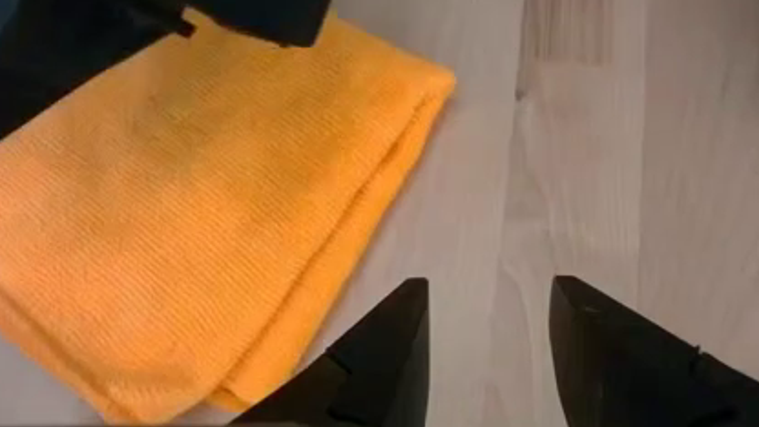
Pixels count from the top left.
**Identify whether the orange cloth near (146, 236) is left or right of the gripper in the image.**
From what I can see, left.

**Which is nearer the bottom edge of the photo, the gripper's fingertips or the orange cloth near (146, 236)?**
The gripper's fingertips are closer to the bottom edge than the orange cloth near (146, 236).

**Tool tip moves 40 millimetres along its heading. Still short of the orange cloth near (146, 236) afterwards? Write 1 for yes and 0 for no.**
1

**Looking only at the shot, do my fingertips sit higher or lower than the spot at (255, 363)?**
The fingertips are higher in the shot.

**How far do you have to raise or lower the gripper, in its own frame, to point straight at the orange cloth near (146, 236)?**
It's 27 millimetres down in the gripper's frame.

